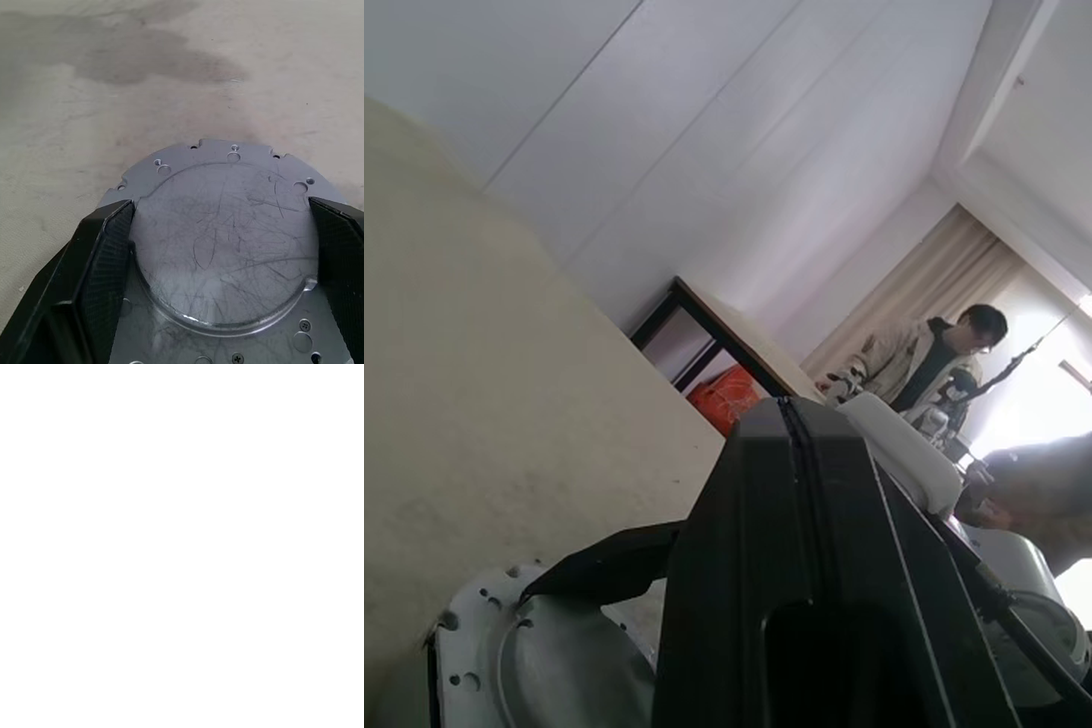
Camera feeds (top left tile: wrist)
Query: Which has the larger distance to the camera, the scratched silver disc near (225, 242) or point (250, 130)?
Result: point (250, 130)
Query: Any idea how far point (106, 303) is from the scratched silver disc near (225, 242) (millimetres)? Number only.
Result: 39
Query: Could you estimate how much farther point (182, 55) is from the camera than point (106, 303) (millimetres)? Number only.
Result: 119
